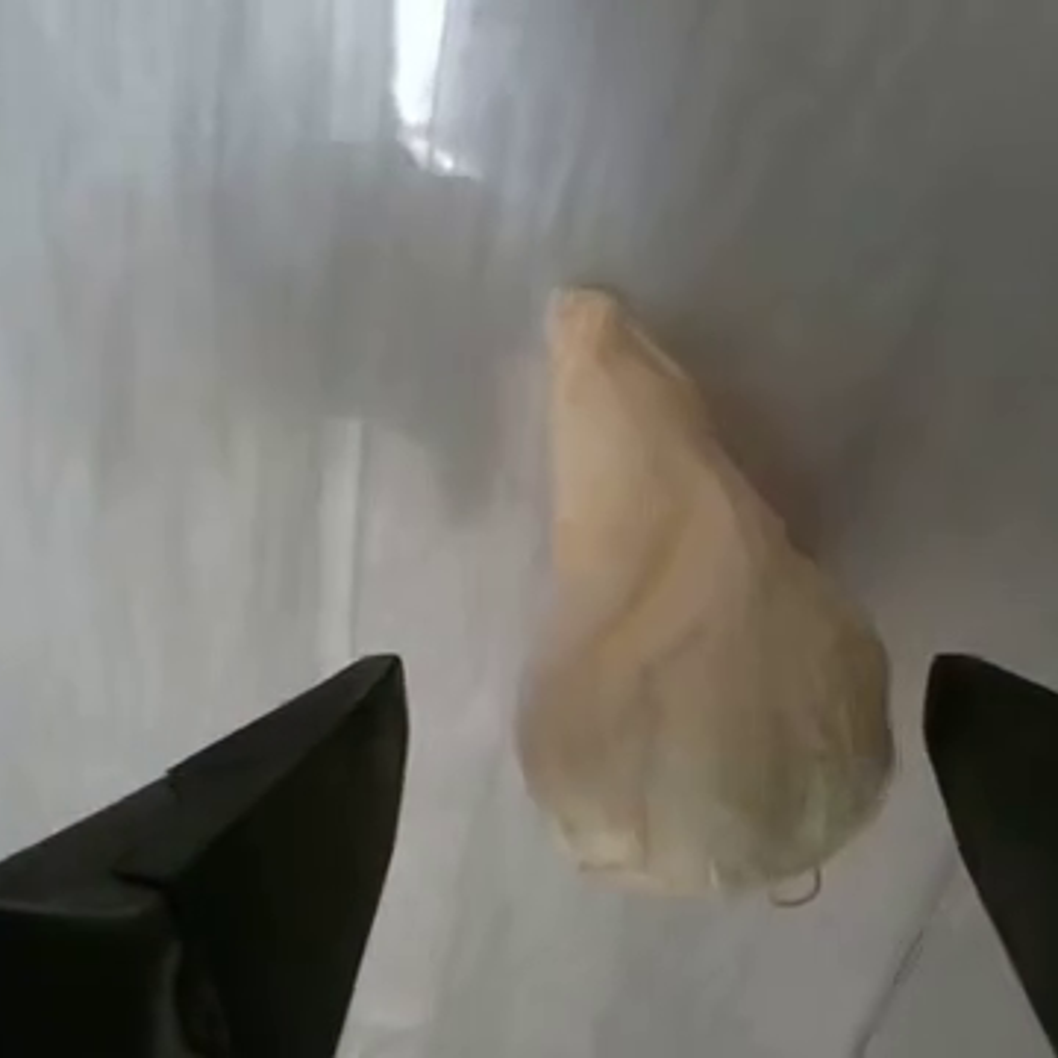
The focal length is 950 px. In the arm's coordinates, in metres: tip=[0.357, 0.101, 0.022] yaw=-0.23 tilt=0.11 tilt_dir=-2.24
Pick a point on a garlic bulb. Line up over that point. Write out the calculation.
Garlic bulb: at (695, 662)
Where the gripper would land: (667, 703)
Offset right in the picture ≈ 0.003 m
Offset up in the picture ≈ 0.005 m
Picture right, in the arm's axes = (cos(yaw), sin(yaw)) = (cos(-0.23), sin(-0.23)) = (0.974, -0.228)
Picture up, in the arm's axes = (-sin(yaw), cos(yaw)) = (0.228, 0.974)
Move = offset right · picture right + offset up · picture up = 0.003 · (0.974, -0.228) + 0.005 · (0.228, 0.974) = (0.004, 0.004) m
Goal = tip + move = (0.357, 0.101) + (0.004, 0.004) = (0.361, 0.105) m
Length of the move = √(0.004² + 0.004²) = 0.006 m
Already lined up (within 0.02 m)? 0.006 < 0.02, so yes
